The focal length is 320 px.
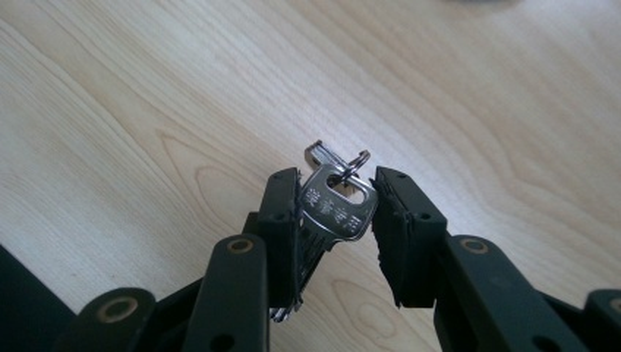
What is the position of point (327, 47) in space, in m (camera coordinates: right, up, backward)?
(0.011, 0.078, -0.194)

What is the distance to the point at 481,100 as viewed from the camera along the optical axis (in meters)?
0.196

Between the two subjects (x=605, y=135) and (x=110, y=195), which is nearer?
(x=110, y=195)

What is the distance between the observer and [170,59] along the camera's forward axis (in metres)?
0.188

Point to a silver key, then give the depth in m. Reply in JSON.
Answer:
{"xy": [336, 213], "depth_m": 0.090}

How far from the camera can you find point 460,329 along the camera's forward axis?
6.2cm

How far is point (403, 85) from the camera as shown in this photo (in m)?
0.194

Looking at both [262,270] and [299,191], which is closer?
[262,270]

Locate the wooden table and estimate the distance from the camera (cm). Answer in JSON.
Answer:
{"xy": [147, 110], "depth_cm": 18.3}

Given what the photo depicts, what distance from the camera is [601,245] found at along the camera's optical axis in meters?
0.191

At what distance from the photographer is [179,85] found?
18.6 centimetres

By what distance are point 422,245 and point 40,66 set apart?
0.742 feet

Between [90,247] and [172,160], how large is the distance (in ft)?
0.210

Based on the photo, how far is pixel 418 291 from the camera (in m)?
0.077

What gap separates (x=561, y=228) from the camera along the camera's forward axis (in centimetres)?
19.1

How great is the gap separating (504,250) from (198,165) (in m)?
0.186

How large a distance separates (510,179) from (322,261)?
12.4 centimetres

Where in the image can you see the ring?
(344,166)

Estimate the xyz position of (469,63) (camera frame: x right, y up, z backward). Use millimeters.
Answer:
(100, 70, -199)
